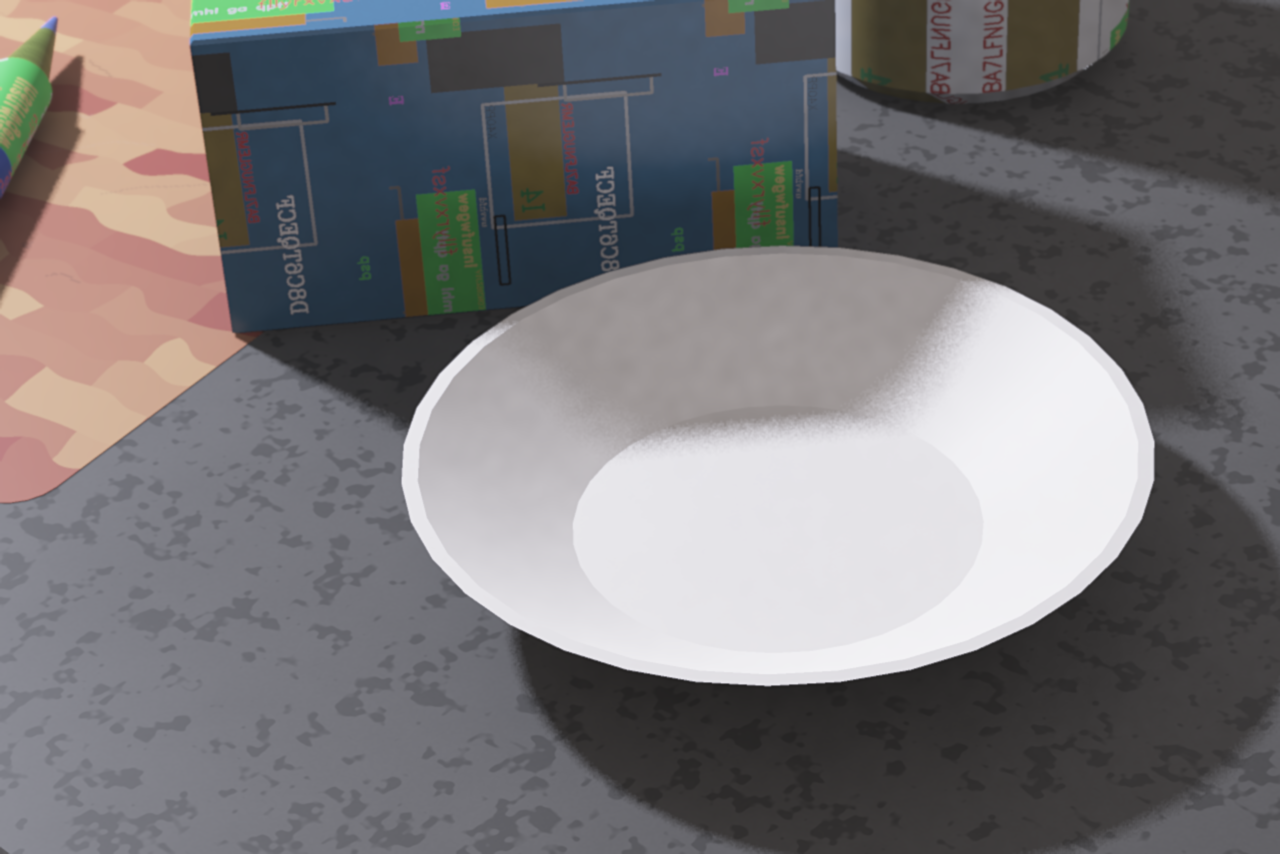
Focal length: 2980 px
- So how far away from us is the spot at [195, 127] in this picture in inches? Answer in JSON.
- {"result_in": 28.9}
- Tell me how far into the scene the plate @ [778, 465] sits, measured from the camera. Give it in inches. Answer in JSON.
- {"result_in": 23.6}
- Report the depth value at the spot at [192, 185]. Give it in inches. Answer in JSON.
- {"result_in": 27.9}
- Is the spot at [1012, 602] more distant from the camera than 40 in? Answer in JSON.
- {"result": false}
